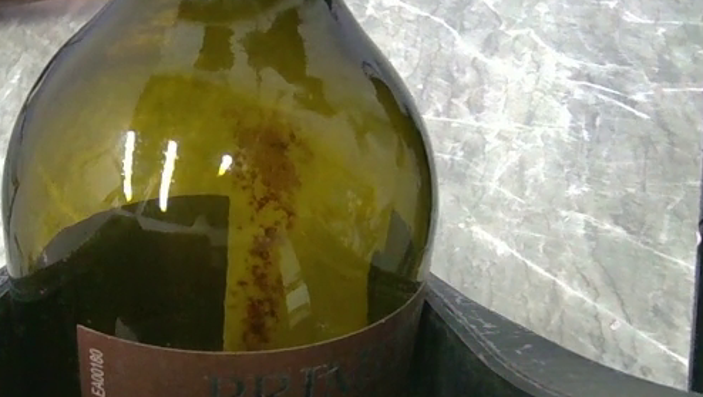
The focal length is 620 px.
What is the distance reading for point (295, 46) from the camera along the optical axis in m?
0.087

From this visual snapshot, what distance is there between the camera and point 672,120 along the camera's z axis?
31.3 cm

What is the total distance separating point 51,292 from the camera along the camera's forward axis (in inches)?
3.33

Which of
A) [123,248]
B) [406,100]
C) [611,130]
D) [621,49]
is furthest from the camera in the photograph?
[621,49]

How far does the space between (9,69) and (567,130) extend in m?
0.331

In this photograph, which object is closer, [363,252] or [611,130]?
[363,252]

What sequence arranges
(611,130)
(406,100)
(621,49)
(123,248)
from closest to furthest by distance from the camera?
(123,248), (406,100), (611,130), (621,49)

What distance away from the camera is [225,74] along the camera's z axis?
0.269 ft

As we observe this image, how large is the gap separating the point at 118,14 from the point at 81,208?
31mm

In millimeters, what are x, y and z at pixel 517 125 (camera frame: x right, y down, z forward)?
(79, -36, 316)

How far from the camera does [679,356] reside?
0.253 m

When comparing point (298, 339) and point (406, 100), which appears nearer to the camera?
point (298, 339)

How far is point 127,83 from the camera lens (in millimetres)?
82

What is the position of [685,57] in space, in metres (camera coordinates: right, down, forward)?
(0.163, -0.070, 0.333)

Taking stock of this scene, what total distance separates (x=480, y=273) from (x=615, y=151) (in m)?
0.090

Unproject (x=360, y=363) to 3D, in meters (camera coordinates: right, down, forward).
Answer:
(0.001, 0.024, 0.092)

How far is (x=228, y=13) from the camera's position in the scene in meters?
0.085

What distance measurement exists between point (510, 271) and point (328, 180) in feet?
0.668

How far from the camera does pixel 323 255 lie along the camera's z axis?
8.6 cm

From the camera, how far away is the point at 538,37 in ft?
1.142

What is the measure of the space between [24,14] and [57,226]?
1.269 ft

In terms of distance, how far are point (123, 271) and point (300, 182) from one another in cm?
2.7
